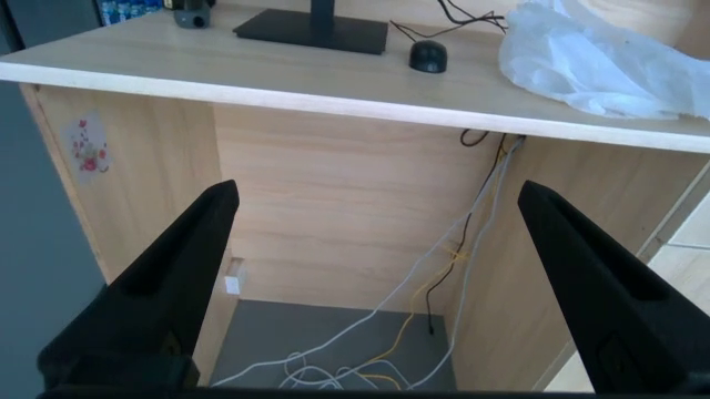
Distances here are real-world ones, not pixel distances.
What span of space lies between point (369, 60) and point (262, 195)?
0.606 metres

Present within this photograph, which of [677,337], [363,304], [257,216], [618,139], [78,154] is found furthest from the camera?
[363,304]

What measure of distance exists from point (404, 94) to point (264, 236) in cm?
79.5

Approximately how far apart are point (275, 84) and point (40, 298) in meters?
1.444

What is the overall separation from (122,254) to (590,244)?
0.684m

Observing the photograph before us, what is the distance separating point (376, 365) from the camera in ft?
3.739

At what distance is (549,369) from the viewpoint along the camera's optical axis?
71.1 centimetres

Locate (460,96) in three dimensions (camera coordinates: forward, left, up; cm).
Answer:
(43.1, -12.9, 12.8)

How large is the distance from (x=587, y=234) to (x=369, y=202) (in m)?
0.925

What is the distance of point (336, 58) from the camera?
50.9cm

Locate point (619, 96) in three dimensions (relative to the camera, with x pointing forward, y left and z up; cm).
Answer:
(41.0, -30.4, 12.3)

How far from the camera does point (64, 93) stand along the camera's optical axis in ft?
1.515

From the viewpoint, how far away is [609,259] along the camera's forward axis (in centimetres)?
9.2

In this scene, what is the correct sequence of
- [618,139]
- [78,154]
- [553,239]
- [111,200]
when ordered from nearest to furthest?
[553,239] < [618,139] < [78,154] < [111,200]

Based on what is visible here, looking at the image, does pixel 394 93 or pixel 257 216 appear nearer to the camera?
pixel 394 93

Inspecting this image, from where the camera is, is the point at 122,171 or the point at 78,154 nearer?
the point at 78,154

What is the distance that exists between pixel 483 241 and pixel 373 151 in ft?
1.323

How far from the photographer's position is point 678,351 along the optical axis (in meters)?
0.067

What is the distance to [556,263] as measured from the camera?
4.23 inches

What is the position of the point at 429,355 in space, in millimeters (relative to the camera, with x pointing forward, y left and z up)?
(1176, -251, -490)

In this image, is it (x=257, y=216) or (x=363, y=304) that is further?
(x=363, y=304)

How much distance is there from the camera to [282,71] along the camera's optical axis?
448mm

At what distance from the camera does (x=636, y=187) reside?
53.3 cm
